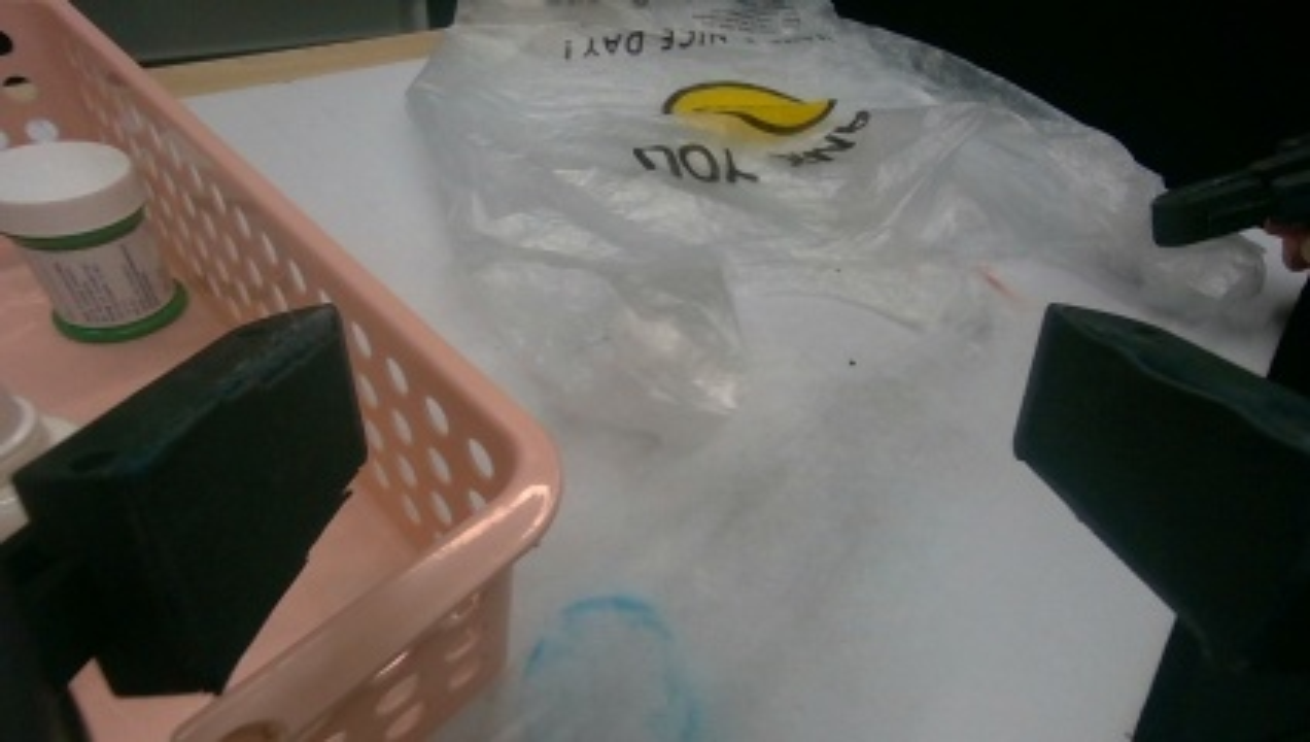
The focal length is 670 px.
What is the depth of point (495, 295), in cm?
27.9
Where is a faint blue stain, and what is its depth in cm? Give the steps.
Position in the image: (607, 690)
Endpoints: (526, 667), (684, 667)
Span in pixels = 684 − 526 = 158 px
True span ≈ 4.2 cm
Distance = focal length × true span ÷ span in pixels = 670 × 4.2 ÷ 158 = 17.8 cm
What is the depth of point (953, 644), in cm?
19.5
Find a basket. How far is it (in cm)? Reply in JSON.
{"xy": [375, 653], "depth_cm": 9.1}
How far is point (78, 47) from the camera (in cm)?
22.6
